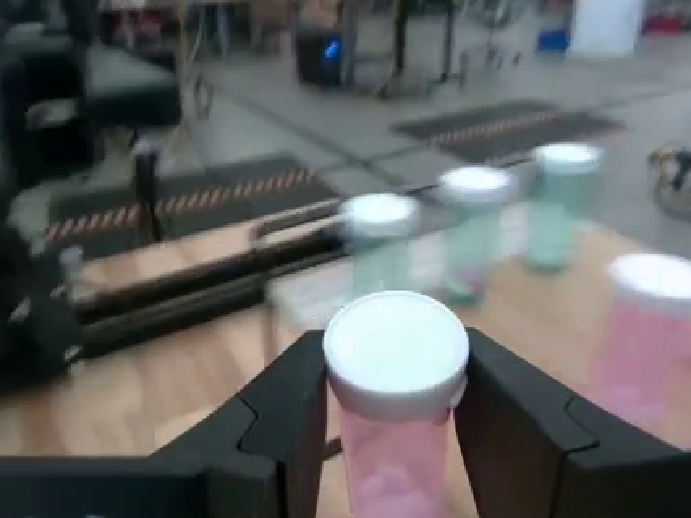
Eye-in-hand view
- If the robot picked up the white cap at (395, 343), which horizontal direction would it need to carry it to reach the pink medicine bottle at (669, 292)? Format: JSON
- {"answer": "right"}
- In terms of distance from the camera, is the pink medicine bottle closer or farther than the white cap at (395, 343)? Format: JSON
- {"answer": "farther"}
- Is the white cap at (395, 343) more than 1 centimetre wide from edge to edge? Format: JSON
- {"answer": true}
